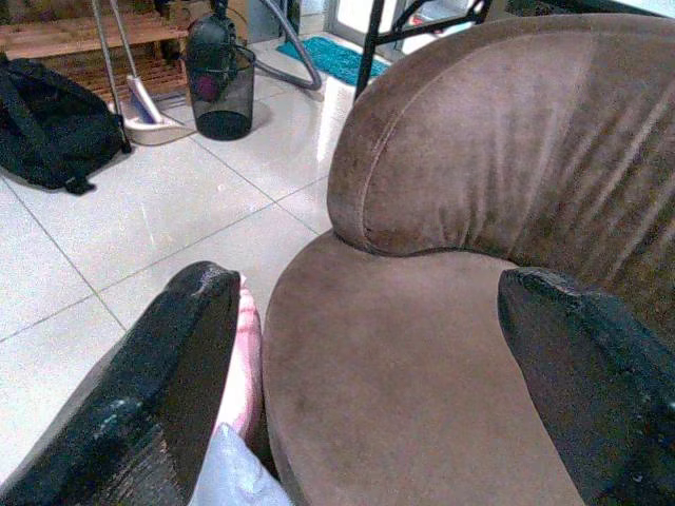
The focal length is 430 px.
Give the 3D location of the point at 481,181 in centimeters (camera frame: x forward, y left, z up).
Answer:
(60.8, -20.4, 9.5)

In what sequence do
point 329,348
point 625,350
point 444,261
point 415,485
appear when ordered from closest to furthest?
point 625,350
point 415,485
point 329,348
point 444,261

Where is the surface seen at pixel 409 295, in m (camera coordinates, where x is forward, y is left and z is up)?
(0.577, -0.096, -0.065)

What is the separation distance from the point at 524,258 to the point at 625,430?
2.145 feet

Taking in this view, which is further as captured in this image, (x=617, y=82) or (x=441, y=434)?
(x=617, y=82)

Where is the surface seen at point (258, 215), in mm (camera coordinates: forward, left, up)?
(1214, 229, 93)

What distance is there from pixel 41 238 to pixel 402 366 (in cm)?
99.1

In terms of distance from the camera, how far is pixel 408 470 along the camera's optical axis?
16.28 inches

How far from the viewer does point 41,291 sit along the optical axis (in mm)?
935

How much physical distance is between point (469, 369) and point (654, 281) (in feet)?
0.968

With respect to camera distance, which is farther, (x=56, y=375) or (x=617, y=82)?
(x=56, y=375)

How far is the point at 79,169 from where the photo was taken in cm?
118.7

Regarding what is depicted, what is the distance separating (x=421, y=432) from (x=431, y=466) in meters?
0.033

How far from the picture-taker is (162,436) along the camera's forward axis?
6.1 cm

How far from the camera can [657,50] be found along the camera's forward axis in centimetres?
55.1

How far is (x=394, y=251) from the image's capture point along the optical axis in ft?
2.095

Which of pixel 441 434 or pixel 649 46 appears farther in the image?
pixel 649 46

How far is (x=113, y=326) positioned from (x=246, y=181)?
589 millimetres

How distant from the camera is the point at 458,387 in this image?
476mm

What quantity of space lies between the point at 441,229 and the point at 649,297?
0.292 m

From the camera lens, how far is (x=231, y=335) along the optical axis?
9.8 cm

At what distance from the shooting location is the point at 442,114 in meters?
0.552

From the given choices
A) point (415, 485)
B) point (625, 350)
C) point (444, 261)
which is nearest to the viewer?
point (625, 350)
